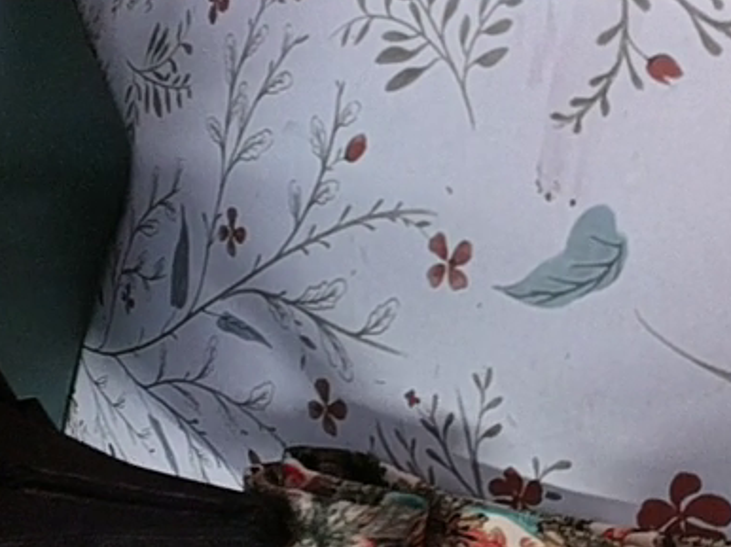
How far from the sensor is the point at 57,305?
0.264m

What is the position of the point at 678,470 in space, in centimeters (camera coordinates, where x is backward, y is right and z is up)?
(-9.6, 5.2, -3.3)

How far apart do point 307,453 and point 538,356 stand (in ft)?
0.223

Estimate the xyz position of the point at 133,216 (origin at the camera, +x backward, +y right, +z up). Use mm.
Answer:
(-246, -92, 23)

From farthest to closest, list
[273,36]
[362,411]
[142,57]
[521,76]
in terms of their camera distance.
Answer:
[142,57]
[273,36]
[362,411]
[521,76]

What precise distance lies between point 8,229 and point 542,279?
19.5cm

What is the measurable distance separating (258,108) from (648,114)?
4.50 inches

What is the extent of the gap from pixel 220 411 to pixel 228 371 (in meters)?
0.015

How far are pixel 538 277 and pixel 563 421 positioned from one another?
2.7 cm

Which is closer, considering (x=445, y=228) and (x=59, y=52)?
(x=445, y=228)

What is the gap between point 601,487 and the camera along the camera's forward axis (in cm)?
10.7

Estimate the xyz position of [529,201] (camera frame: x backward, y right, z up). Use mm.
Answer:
(-117, 30, 13)

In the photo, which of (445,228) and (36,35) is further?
(36,35)

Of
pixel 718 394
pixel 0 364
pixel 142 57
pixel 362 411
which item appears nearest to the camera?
pixel 718 394

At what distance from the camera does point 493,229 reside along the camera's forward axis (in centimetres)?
12.3

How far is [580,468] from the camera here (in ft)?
0.361

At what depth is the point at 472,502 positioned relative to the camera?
127 mm

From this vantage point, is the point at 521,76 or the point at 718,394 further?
the point at 521,76

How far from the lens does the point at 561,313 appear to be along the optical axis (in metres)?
0.112

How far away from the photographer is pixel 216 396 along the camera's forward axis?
0.202m

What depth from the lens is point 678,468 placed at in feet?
0.315

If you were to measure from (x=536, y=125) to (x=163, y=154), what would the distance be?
0.500 feet

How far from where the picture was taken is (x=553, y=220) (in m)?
0.113
